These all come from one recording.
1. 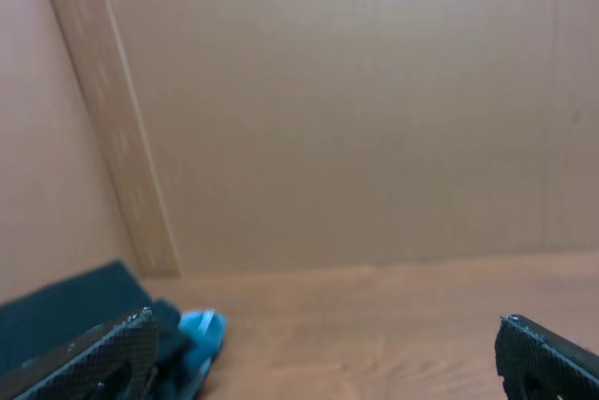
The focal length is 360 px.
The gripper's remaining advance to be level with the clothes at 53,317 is 0.179 m.
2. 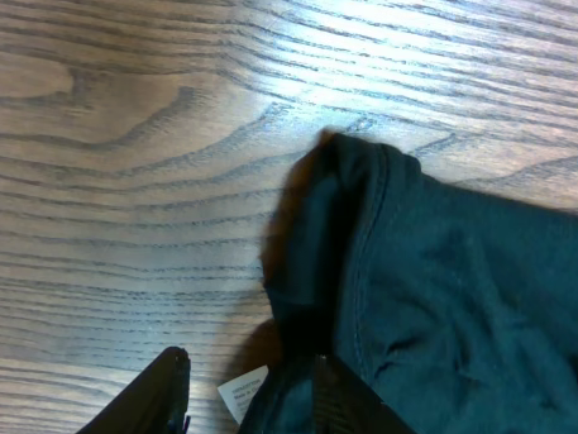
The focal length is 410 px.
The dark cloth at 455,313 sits 0.108 m from the gripper's fingertips.
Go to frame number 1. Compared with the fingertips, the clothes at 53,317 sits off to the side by 0.258 m left.
